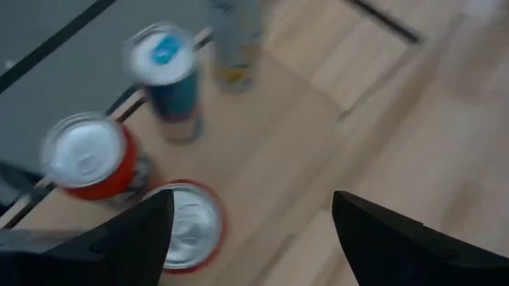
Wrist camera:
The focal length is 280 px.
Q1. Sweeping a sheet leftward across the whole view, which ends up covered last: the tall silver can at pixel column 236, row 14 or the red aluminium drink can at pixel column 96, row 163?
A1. the red aluminium drink can

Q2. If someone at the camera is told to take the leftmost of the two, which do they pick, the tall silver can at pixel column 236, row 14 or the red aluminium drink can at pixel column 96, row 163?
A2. the red aluminium drink can

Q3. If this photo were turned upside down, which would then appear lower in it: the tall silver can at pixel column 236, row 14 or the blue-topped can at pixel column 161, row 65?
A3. the tall silver can

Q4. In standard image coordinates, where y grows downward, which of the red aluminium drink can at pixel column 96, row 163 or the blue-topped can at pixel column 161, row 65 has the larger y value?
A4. the red aluminium drink can

